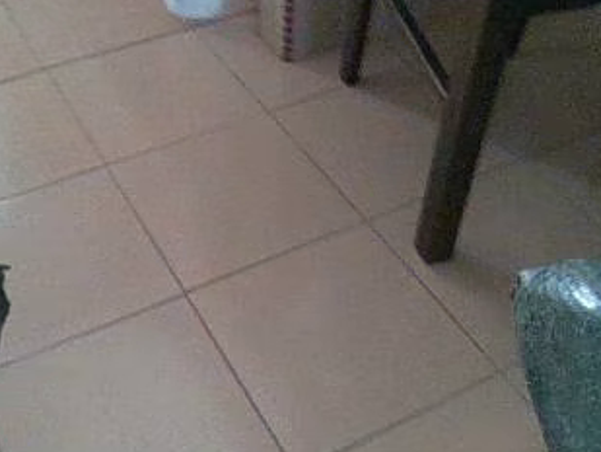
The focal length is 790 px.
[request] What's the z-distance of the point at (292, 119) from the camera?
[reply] approx. 118.7 centimetres
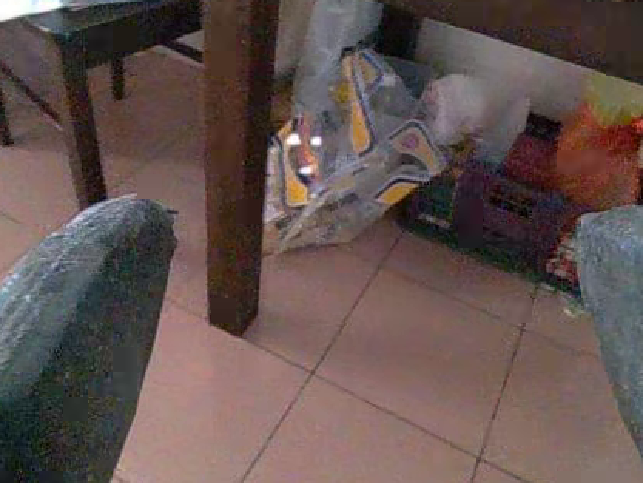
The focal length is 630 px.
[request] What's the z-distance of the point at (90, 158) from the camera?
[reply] approx. 98.1 centimetres
